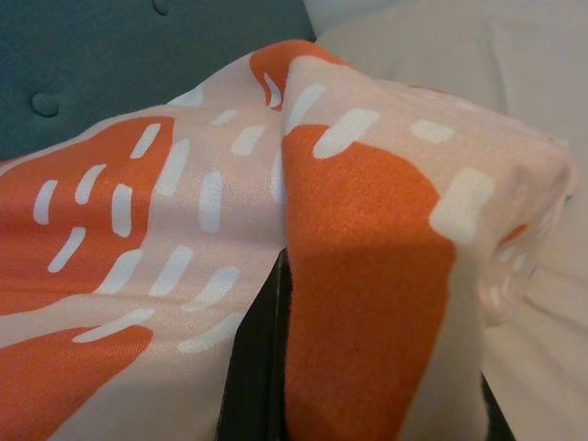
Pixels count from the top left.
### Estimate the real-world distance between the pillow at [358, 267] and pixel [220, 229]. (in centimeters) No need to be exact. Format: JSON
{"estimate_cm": 6}

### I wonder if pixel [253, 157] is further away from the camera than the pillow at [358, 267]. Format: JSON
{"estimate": true}

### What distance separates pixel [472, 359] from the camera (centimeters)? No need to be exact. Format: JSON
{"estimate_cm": 6}

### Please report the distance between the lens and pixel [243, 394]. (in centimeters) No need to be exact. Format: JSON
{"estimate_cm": 6}

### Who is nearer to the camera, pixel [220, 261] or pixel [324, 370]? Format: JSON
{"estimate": "pixel [324, 370]"}

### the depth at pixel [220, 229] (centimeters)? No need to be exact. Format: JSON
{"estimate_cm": 11}

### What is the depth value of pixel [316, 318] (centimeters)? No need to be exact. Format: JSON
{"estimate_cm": 6}

